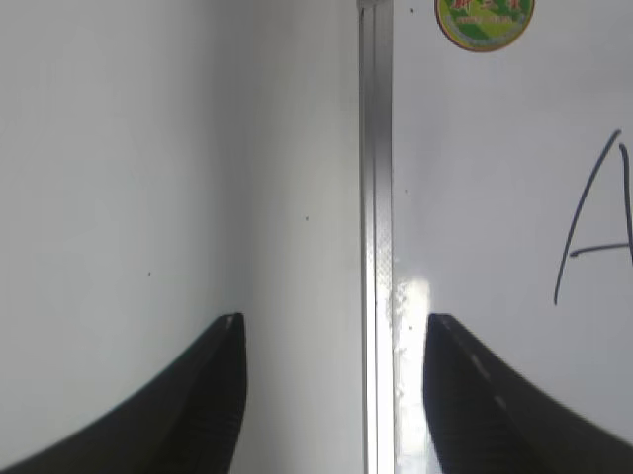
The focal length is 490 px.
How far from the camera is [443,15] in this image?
11.21 inches

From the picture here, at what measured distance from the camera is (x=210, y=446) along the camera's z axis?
0.090 m

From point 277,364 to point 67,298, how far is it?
0.145m

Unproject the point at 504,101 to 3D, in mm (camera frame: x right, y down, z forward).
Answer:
(111, -71, 288)

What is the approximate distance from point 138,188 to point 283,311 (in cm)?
12.2

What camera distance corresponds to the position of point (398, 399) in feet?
1.039

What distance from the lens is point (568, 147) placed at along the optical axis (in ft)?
0.948

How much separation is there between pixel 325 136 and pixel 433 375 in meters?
0.211

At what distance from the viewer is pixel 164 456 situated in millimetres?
66

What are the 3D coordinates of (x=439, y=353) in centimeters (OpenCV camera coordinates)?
(2.6, 2.8, 10.3)

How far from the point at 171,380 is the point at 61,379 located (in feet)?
0.971

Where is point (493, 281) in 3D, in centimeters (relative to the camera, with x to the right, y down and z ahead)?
(10.9, 3.8, 30.2)

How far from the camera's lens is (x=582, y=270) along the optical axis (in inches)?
11.72

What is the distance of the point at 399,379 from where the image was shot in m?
0.315

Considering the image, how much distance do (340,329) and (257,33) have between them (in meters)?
0.192

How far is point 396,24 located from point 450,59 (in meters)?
0.038

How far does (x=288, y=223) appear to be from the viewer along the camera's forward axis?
308 millimetres

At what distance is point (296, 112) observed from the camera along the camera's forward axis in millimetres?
299
